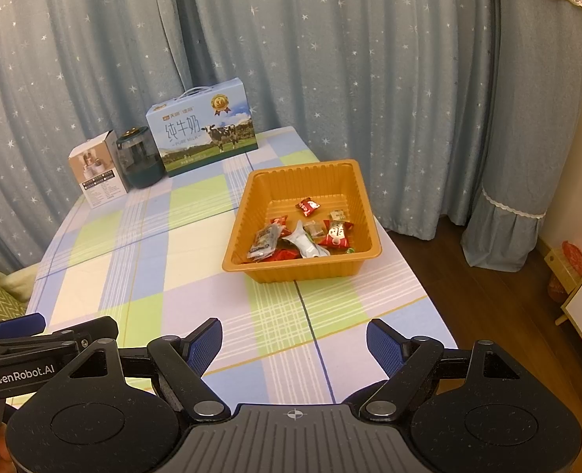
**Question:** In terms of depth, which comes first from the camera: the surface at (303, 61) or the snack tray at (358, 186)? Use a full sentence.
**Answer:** Comparing the surface at (303, 61) and the snack tray at (358, 186), the smaller distance from the camera belongs to the snack tray at (358, 186).

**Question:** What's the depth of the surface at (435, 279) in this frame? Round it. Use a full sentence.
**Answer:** The distance between the lens and the surface at (435, 279) is 51in.

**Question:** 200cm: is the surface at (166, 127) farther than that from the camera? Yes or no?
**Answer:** no

